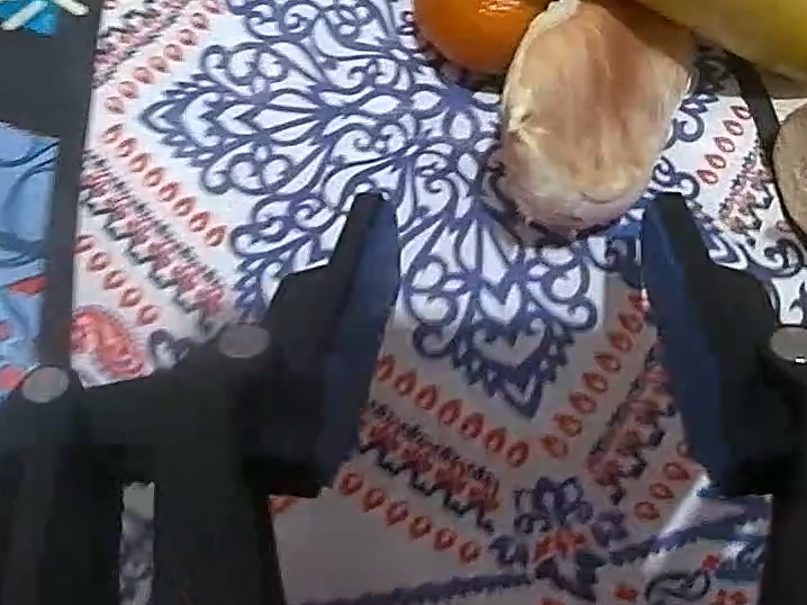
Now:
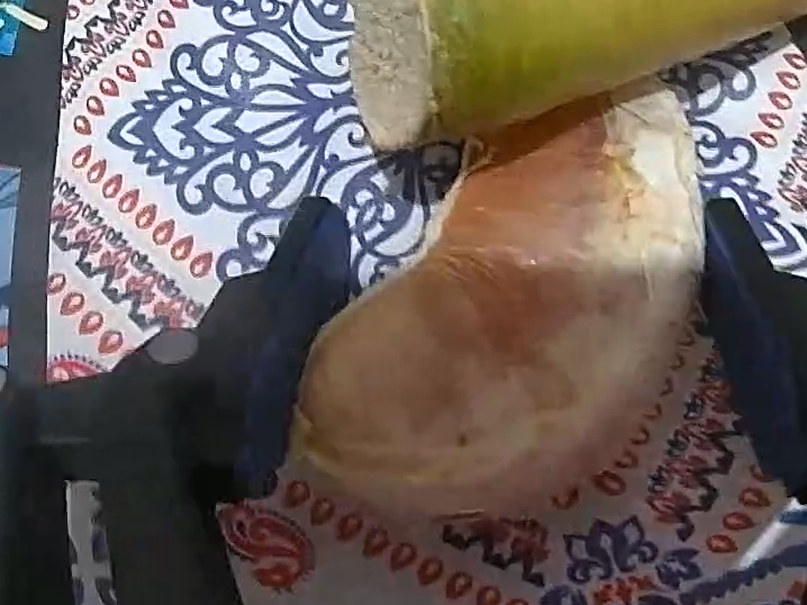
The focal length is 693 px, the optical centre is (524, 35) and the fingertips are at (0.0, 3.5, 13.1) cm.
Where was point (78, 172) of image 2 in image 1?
[108, 147]
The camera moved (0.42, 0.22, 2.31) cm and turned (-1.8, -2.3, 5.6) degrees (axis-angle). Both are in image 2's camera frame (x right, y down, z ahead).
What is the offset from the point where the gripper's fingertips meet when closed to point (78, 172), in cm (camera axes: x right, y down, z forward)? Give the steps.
Match in image 1: (108, 147)
Lens distortion: too large to triangulate
Depth by eye ≈ 11.6 cm
Right of the camera ≈ -9.0 cm
Down from the camera ≈ 2.7 cm
From the fingertips = (right, down, depth) − fingertips = (-9.0, 2.7, 11.6) − (0.0, 3.5, 13.1) = (-9.0, -0.8, -1.5) cm
Between the fingers? no
